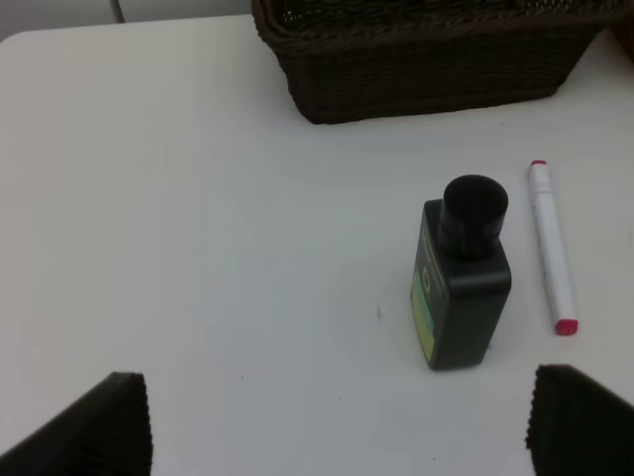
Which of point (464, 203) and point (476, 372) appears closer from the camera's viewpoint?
point (464, 203)

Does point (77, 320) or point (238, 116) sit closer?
point (77, 320)

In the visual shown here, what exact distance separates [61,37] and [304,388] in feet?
1.577

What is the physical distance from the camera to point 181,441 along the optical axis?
389mm

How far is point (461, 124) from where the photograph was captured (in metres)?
0.545

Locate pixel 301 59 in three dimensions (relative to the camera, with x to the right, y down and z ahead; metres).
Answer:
(-0.011, -0.140, 0.474)

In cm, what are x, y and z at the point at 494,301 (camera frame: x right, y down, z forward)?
(9.9, 3.6, 33.5)

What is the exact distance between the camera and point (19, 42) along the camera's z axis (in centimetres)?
65.2

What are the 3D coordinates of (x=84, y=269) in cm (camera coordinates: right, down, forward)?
(-18.0, 2.5, 47.4)

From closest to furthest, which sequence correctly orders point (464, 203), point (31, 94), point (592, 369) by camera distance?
point (464, 203) → point (592, 369) → point (31, 94)

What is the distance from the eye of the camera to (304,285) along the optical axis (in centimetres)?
45.4

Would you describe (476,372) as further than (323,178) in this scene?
No

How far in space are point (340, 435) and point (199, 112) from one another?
1.090 ft

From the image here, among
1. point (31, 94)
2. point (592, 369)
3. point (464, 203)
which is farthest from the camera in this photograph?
point (31, 94)

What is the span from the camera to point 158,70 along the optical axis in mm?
612

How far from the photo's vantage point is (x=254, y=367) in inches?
16.42

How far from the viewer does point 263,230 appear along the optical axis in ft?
1.598

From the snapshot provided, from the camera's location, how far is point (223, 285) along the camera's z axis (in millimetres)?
458

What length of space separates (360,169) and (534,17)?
0.578 ft

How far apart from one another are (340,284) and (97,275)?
188 mm

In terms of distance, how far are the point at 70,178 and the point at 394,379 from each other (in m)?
0.329

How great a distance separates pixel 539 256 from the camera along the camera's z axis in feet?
1.508

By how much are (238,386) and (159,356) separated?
0.062 meters
